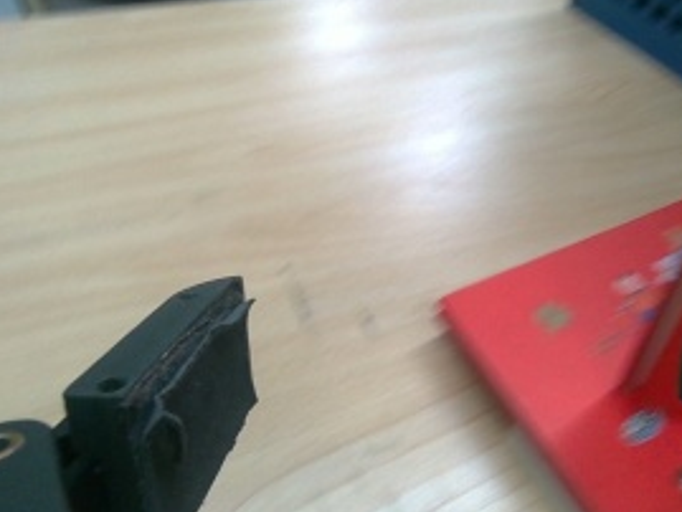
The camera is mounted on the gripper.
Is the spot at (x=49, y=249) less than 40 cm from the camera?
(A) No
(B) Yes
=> B
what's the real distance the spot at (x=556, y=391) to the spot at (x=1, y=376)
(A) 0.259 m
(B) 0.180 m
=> B
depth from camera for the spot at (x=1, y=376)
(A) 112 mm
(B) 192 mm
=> B
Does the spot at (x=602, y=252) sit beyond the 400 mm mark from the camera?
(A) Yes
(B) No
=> B
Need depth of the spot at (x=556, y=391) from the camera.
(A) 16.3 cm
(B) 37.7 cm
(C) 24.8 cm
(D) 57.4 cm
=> A
